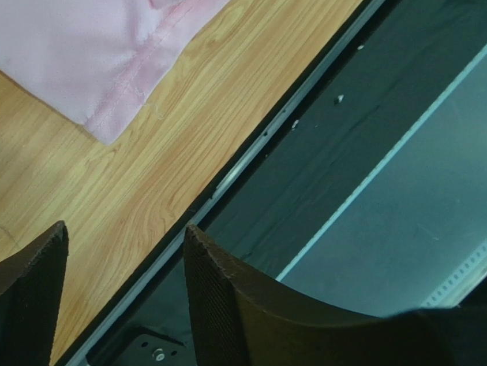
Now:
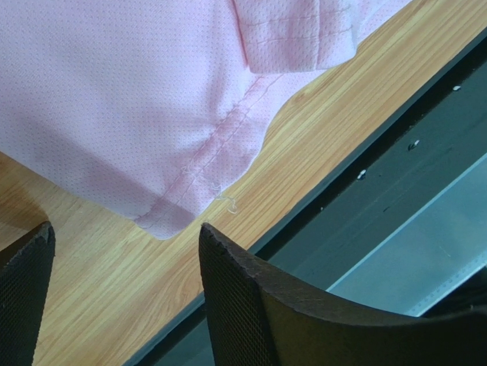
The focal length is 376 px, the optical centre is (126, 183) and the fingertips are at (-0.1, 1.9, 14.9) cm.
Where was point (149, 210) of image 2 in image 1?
[93, 113]
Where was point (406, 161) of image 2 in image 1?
[337, 114]
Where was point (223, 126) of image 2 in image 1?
[142, 50]
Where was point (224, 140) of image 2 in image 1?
[142, 59]
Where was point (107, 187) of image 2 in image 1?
[59, 91]
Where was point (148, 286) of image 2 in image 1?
[114, 212]
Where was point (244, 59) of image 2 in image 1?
[149, 0]
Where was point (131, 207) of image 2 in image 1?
[79, 110]
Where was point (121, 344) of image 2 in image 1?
[99, 278]
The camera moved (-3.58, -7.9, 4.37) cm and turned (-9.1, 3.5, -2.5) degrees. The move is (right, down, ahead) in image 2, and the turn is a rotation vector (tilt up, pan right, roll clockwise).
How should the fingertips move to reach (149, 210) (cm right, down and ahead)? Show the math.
In image 1: (93, 113)
Lens distortion: small
Without the rotation = (93, 113) rotated by (9.1, -3.5, 2.5) degrees = (72, 46)
Shift in y = 46 - 210 = -164 px
Pixels from centre = 46 - 183 = -137 px
Depth = (focal length * move down - pixels from centre * move ahead) / shift = (376 * (-7.9) - (-137) * 4.37) / (-164) = (-2970.4 - (-598.69)) / (-164) = -2371.71 / (-164) = 14.5 cm
Right of the camera = (x - centre x) * depth / focal length = (149 - 126) * 14.5 / 376 = 0.9 cm
Down from the camera = (y - centre y) * depth / focal length = (210 - 183) * 14.5 / 376 = 1.0 cm
Offset = (right, down, depth) - fingertips = (0.9, 1.0, 14.5) - (-0.1, 1.9, 14.9) = (1.0, -0.9, -0.4) cm
Is that point where the fingertips would close? yes
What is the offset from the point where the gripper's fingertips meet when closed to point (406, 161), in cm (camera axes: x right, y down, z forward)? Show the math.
In image 1: (337, 114)
Lens distortion: small
Without the rotation = (337, 114) rotated by (9.1, -3.5, 2.5) degrees = (320, 62)
Shift in y = 62 - 161 = -99 px
Pixels from centre = 62 - 183 = -121 px
Depth = (focal length * move down - pixels from centre * move ahead) / shift = (376 * (-7.9) - (-121) * 4.37) / (-99) = (-2970.4 - (-528.77)) / (-99) = -2441.63 / (-99) = 24.7 cm
Right of the camera ≈ 18.7 cm
Down from the camera ≈ -1.5 cm
Offset = (right, down, depth) - fingertips = (18.7, -1.5, 24.7) - (-0.1, 1.9, 14.9) = (18.8, -3.4, 9.8) cm
Is that point where the fingertips would close? no
